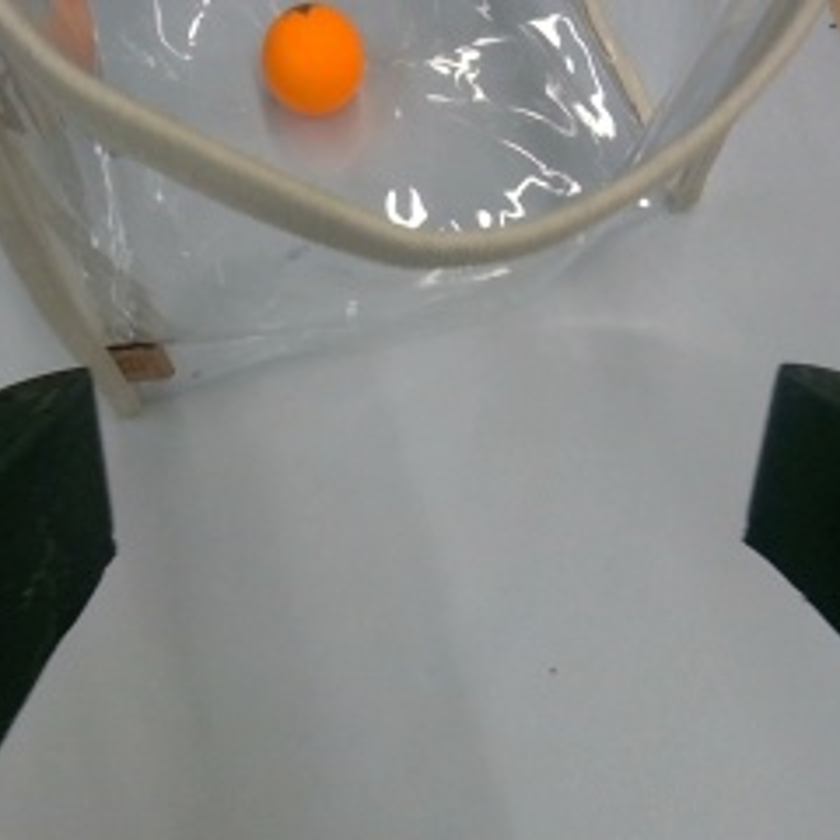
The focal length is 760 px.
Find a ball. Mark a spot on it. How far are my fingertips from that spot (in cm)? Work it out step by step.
Where the fingertips would meet: at (436, 478), depth ~ 11.2 cm
Ball: at (313, 57), depth ~ 28.8 cm
Forward = object depth - fingertip depth = 28.8 - 11.2 = 17.6 cm
Right of the fingertips ~ -3.2 cm
Down from the fingertips ~ -14.7 cm
Distance = sqrt(forward**2 + right**2 + down**2) = sqrt(17.6**2 + (-3.2)**2 + (-14.7)**2) = 23.2 cm
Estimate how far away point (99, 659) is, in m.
0.292
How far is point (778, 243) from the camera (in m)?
0.304
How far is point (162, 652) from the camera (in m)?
0.291
